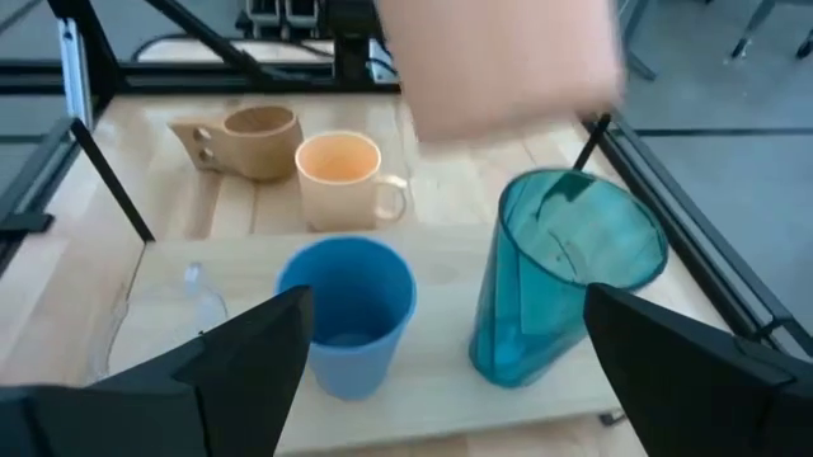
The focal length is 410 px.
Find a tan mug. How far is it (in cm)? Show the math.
Location: (244, 144)
Edge pixels: (233, 113), (243, 175)
Size in the image = sqrt((243 - 233)^2 + (175 - 113)^2) = 63 px
Actual size: about 7.8 cm
Distance from the camera = focal length * actual size / size in the image = 410 * 7.8 / 63 = 50.8 cm
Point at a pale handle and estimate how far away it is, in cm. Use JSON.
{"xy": [388, 179], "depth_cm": 41.8}
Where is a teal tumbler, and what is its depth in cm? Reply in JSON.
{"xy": [579, 236], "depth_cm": 26.2}
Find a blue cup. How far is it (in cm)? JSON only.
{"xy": [357, 274], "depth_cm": 28.5}
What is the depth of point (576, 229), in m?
0.261
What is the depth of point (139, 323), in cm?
32.7
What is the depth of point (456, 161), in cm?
56.9
